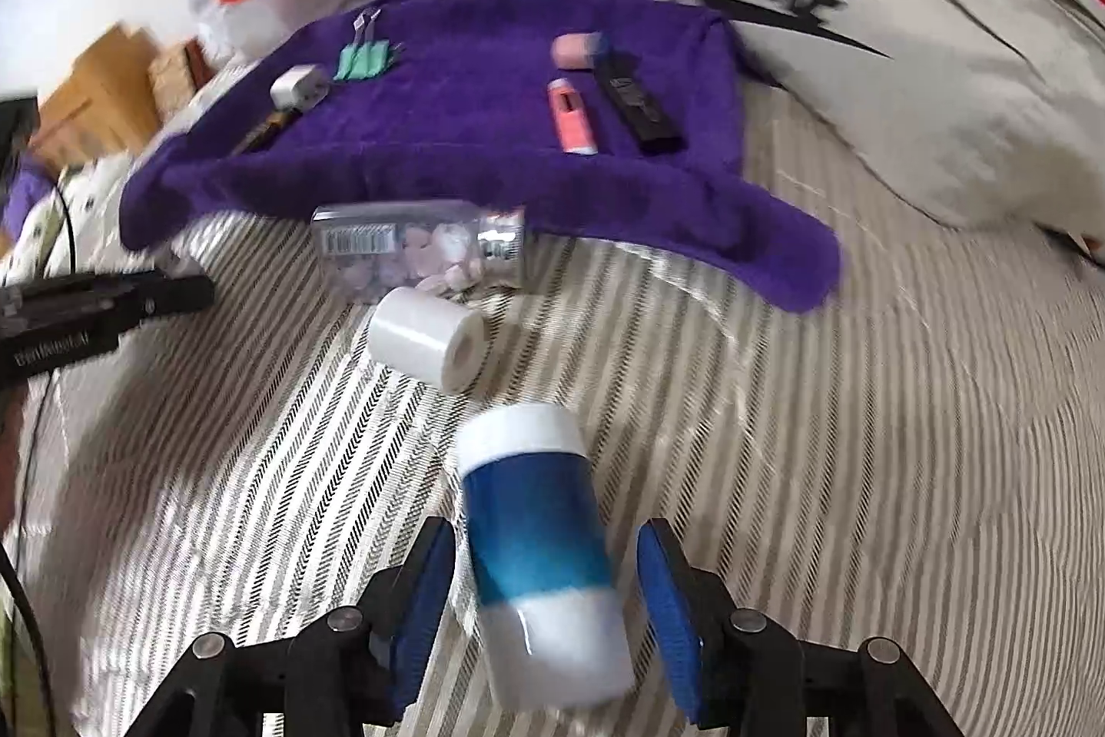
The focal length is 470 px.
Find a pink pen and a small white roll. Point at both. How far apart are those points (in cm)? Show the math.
Pink pen: at (572, 127), depth ≈ 18.6 cm
Small white roll: at (431, 339), depth ≈ 13.9 cm
Offset in the image plane ≈ 11.6 cm
Depth offset = 18.6 - 13.9 = 4.7 cm
Distance = √(offset in the image plane² + depth offset²) = √(11.6² + 4.7²) = 12.5 cm
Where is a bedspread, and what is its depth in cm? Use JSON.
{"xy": [910, 460], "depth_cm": 13.7}
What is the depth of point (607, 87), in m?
0.206
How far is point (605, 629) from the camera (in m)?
0.102
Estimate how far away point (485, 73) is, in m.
0.239
